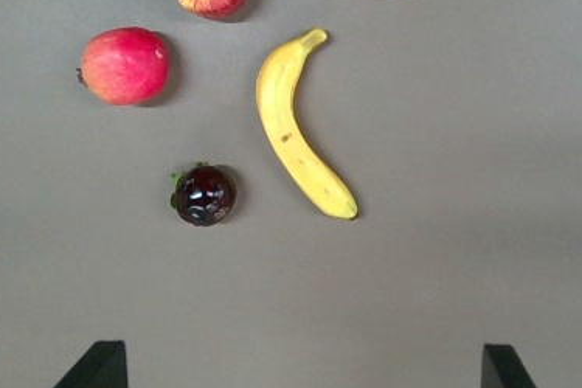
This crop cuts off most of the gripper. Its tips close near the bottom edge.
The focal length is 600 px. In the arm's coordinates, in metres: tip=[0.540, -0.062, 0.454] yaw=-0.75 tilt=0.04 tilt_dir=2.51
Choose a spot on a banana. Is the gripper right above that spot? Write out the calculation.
Banana: pixel (325, 188)
Spot straight below the gripper: (351, 166)
Error right in the picture ≈ -0.025 m
Error up in the picture ≈ -0.016 m
Picture right, in the arm's axes = (cos(yaw), sin(yaw)) = (cos(-0.75), sin(-0.75)) = (0.732, -0.682)
Picture up, in the arm's axes = (-sin(yaw), cos(yaw)) = (0.682, 0.732)
Move = error right * picture right + error up * picture up = -0.025 * (0.732, -0.682) + (-0.016) * (0.682, 0.732) = (-0.029, 0.005) m
Target = tip + move = (0.540, -0.062) + (-0.029, 0.005) = (0.511, -0.057) m
Length of the move = sqrt((-0.029)^2 + 0.005^2) = 0.029 m
Lined up (within 0.02 m)? 0.029 >= 0.02, so no
